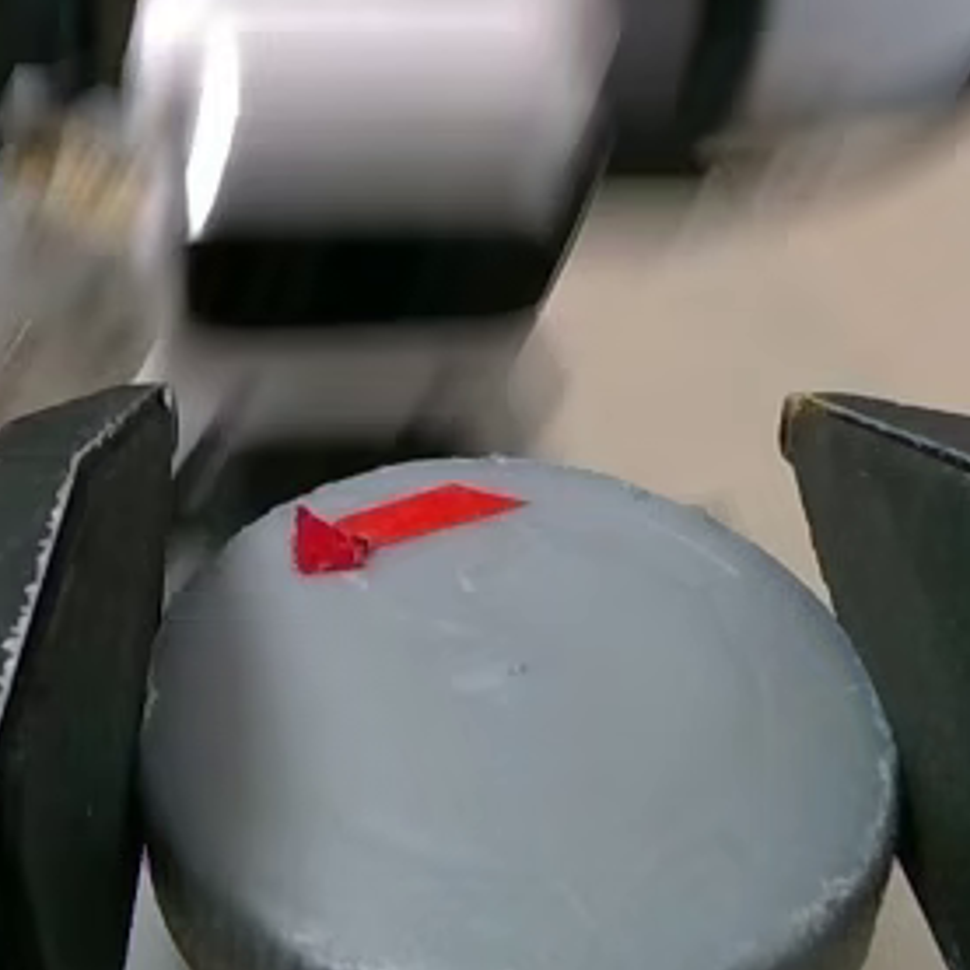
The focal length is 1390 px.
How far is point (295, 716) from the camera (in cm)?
8.1
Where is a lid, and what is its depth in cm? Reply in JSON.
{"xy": [520, 754], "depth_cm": 7.8}
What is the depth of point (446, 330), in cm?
15.4
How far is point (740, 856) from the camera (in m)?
0.07
